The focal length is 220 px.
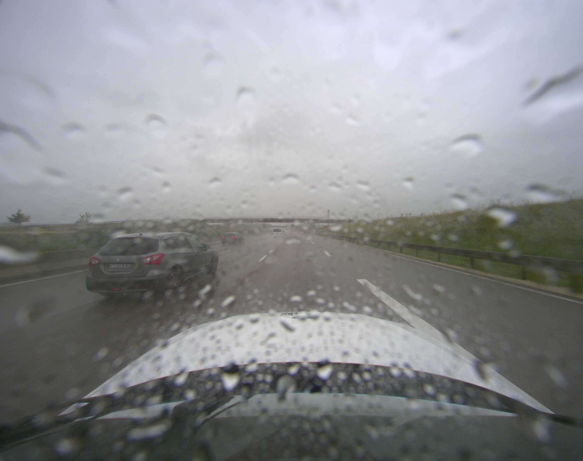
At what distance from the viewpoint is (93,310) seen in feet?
10.4

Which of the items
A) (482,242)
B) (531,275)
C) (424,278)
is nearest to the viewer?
(424,278)

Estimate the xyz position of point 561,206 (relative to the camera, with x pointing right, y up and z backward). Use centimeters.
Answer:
(1368, 114, -1120)

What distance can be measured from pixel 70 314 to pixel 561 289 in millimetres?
9877

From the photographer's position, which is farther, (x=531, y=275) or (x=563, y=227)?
(x=563, y=227)

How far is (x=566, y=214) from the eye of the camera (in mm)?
10260

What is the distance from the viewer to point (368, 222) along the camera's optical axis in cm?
4274

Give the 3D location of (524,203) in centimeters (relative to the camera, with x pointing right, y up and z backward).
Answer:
(1429, 156, -1361)

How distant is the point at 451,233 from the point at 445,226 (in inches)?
71.1

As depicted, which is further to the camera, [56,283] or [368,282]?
[368,282]

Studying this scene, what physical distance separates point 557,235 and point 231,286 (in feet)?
45.7

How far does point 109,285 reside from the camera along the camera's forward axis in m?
3.30

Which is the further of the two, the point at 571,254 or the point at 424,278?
the point at 571,254

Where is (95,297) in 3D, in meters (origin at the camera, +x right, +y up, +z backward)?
(-2.96, -1.00, -3.23)

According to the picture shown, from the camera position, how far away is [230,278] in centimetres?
691

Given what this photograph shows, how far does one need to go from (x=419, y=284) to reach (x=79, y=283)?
708cm

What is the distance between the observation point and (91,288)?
321 cm

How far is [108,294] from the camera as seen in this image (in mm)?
3384

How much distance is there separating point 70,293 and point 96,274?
356 millimetres

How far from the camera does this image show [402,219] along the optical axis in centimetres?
2877

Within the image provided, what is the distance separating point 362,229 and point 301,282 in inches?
1326

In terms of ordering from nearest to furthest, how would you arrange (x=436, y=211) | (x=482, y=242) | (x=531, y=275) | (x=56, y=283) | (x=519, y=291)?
(x=56, y=283) < (x=519, y=291) < (x=531, y=275) < (x=482, y=242) < (x=436, y=211)

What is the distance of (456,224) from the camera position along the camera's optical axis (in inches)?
675
